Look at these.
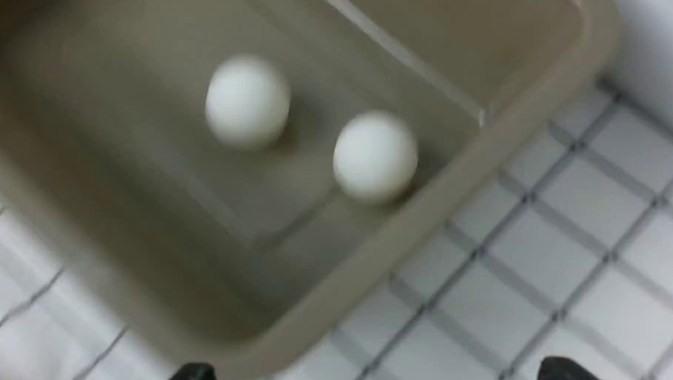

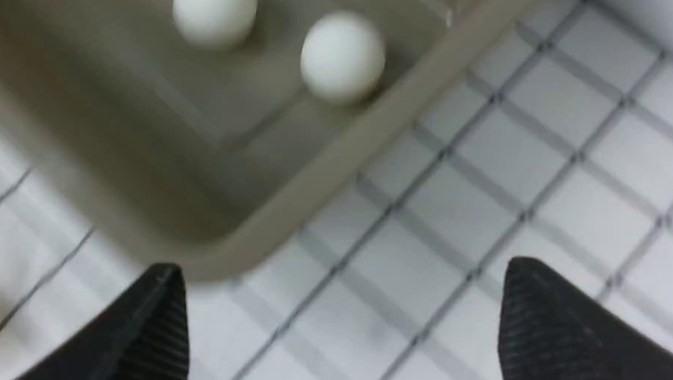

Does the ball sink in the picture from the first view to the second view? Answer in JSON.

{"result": "no"}

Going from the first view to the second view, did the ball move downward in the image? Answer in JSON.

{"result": "no"}

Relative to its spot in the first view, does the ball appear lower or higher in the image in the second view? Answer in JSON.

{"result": "higher"}

